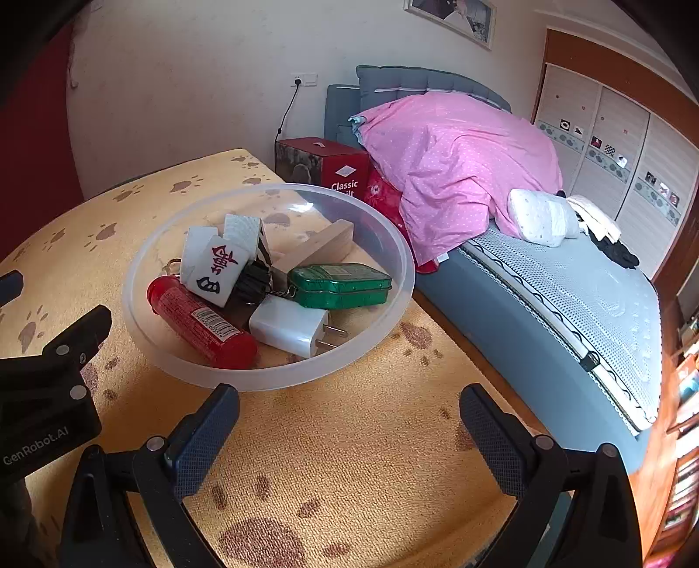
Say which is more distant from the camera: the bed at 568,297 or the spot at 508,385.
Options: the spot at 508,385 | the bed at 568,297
the spot at 508,385
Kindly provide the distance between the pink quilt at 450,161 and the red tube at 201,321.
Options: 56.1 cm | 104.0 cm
104.0 cm
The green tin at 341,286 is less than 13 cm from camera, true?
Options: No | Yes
No
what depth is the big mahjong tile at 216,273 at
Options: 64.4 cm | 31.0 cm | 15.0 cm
15.0 cm
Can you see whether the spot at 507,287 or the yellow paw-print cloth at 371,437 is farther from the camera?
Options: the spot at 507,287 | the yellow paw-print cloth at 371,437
the spot at 507,287
